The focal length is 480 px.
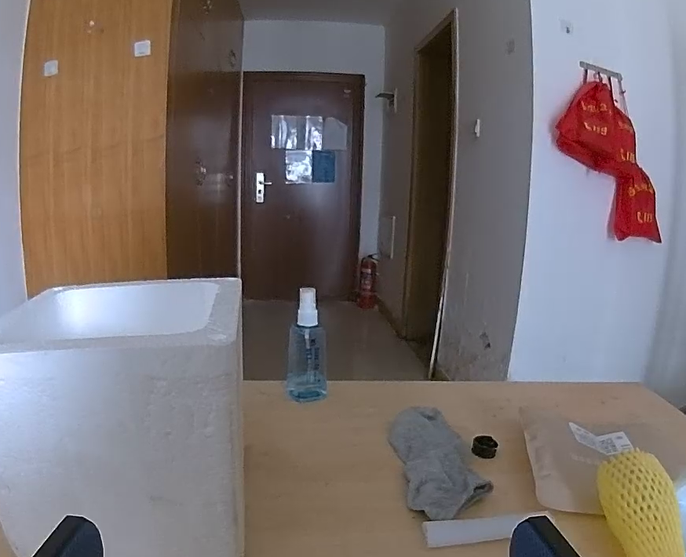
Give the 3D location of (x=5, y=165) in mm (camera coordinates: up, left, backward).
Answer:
(464, 1156, -1372)

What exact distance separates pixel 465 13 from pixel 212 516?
2485 millimetres

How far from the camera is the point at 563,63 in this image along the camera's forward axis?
1531 millimetres

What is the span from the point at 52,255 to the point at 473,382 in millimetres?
1568

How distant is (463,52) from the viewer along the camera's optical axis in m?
2.177

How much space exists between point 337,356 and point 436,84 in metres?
1.818

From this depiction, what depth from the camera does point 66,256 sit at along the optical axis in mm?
1562

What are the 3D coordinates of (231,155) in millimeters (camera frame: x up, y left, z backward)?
(938, 800, -3468)

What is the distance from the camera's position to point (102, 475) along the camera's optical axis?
229 millimetres

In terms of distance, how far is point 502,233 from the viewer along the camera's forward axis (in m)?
1.829

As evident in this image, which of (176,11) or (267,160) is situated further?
(267,160)

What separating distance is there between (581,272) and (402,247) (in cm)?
173.8

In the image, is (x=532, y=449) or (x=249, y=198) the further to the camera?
(x=249, y=198)

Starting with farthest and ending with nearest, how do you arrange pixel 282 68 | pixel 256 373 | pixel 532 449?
1. pixel 282 68
2. pixel 256 373
3. pixel 532 449

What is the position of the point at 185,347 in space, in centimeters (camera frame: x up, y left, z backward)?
(-3.2, 7.7, -22.7)

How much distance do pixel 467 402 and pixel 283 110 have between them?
3.789 m

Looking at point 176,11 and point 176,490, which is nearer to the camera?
point 176,490

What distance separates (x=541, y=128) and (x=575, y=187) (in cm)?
24.8

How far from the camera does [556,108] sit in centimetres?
156.3

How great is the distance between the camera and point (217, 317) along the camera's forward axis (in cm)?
27.6

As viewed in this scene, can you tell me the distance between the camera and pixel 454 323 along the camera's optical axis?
7.643 ft

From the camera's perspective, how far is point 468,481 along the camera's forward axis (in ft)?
1.193

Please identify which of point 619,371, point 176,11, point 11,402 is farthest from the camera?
point 619,371
